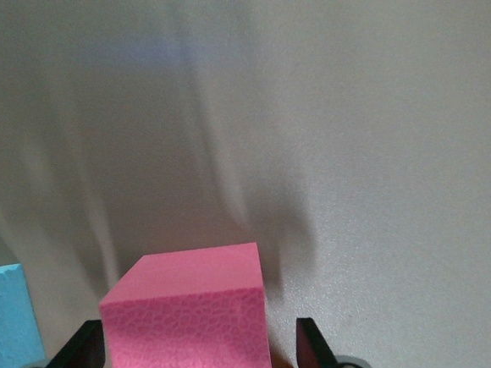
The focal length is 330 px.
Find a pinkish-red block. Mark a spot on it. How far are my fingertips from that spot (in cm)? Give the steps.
Where the fingertips would meet: pixel (200, 323), depth ≈ 16.4 cm
Pinkish-red block: pixel (183, 316), depth ≈ 11.8 cm
Forward = object depth - fingertip depth = 11.8 - 16.4 = -4.6 cm
Right of the fingertips ≈ -0.3 cm
Down from the fingertips ≈ -1.9 cm
Distance = sqrt(forward^2 + right^2 + down^2) = sqrt((-4.6)^2 + (-0.3)^2 + (-1.9)^2) = 5.0 cm
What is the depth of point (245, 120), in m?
0.164
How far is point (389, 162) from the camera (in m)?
0.164
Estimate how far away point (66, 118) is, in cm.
16.8
